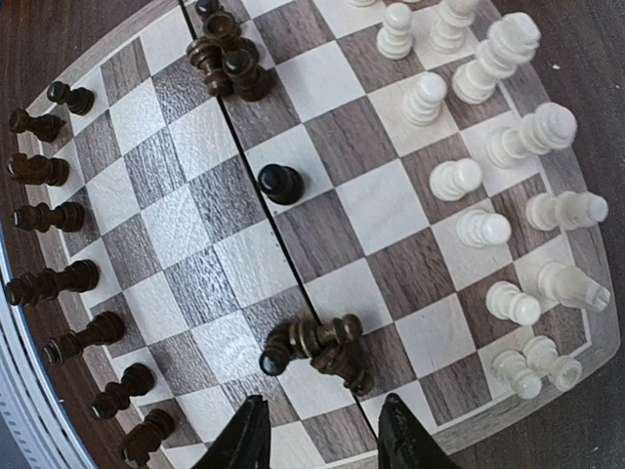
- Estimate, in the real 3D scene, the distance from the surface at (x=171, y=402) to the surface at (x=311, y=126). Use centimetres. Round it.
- 15 cm
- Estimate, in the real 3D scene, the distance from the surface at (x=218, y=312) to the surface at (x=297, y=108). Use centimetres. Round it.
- 10 cm
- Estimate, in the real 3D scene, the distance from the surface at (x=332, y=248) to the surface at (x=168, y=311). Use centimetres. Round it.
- 8 cm
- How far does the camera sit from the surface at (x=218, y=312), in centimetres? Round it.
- 14 cm
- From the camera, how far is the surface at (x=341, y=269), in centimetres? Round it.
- 14 cm
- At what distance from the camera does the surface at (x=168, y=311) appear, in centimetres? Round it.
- 14 cm
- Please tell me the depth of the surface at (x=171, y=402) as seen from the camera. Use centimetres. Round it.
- 15 cm
